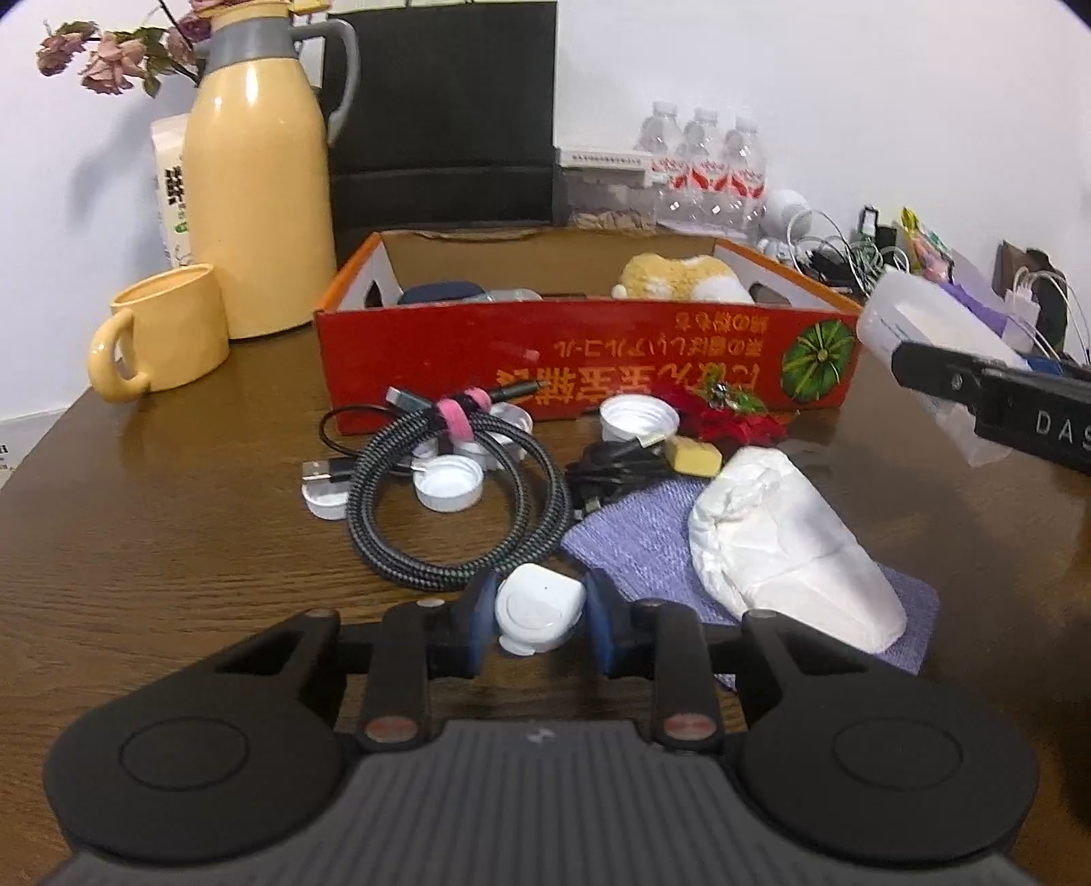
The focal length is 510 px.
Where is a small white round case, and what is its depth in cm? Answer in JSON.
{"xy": [541, 608], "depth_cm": 13.1}
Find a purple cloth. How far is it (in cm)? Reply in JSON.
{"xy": [635, 539], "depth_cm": 18.9}
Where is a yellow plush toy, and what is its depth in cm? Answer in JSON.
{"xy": [676, 277], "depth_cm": 39.1}
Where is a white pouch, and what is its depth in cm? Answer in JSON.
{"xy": [791, 546], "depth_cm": 18.1}
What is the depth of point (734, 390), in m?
0.237
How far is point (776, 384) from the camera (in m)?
0.286
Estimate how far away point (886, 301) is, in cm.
17.3
